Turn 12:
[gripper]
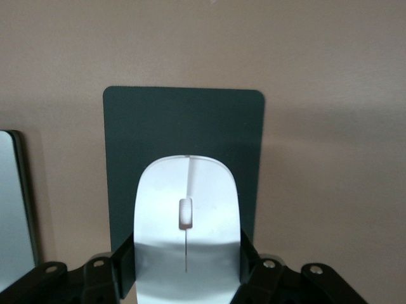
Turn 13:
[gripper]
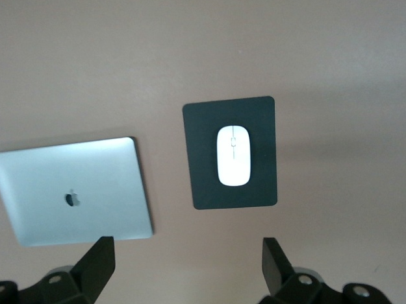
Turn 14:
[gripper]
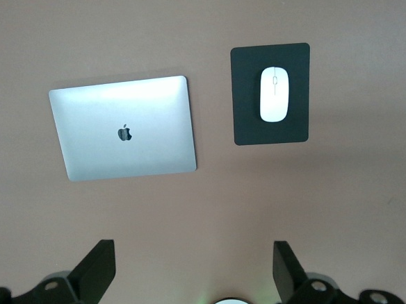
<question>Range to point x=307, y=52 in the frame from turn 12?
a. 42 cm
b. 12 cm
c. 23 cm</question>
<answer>c</answer>
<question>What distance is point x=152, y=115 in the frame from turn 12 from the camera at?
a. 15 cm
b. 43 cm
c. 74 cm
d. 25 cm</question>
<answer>d</answer>
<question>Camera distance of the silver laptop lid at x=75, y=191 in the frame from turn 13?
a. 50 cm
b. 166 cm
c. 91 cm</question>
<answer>a</answer>
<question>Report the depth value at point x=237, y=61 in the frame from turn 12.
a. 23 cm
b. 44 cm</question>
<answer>a</answer>
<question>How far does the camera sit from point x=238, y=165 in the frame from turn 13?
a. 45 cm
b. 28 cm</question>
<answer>a</answer>
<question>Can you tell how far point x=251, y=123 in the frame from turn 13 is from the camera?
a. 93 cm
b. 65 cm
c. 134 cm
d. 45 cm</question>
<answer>d</answer>
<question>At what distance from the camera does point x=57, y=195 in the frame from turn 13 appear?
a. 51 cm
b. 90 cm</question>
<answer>a</answer>
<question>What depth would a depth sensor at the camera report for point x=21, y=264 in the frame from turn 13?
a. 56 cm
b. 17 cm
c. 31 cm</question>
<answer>a</answer>
